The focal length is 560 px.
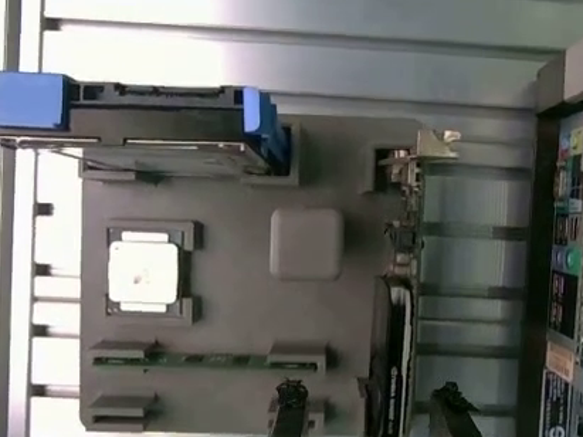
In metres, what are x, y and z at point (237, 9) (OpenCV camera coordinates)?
(-0.034, -0.136, 0.371)

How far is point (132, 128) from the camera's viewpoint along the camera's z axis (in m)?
0.216

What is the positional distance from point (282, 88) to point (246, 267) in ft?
0.390

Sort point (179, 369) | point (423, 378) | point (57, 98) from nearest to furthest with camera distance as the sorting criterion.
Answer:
point (57, 98)
point (179, 369)
point (423, 378)

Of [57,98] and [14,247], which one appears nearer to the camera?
[57,98]

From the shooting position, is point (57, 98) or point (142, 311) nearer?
point (57, 98)

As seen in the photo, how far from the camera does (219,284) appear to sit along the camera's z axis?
366 mm

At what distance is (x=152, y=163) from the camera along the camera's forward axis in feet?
0.957

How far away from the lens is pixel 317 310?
1.193 ft

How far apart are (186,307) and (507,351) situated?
0.695ft

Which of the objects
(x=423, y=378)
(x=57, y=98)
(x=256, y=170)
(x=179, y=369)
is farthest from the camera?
(x=423, y=378)

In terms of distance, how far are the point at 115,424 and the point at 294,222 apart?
20.7 centimetres

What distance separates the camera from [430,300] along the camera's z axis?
14.32 inches

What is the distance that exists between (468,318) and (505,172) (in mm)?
100

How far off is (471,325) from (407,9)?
0.699 feet

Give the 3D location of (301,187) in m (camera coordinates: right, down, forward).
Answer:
(0.007, -0.019, 0.361)

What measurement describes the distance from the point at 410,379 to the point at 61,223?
0.246m

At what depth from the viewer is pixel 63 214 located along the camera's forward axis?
14.98 inches

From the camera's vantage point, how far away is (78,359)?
0.380 m

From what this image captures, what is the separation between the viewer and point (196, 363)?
34.6 centimetres

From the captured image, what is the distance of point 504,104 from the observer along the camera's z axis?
358 mm

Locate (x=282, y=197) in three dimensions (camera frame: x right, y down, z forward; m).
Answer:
(-0.005, -0.013, 0.362)

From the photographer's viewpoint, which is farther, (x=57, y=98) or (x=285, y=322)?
(x=285, y=322)
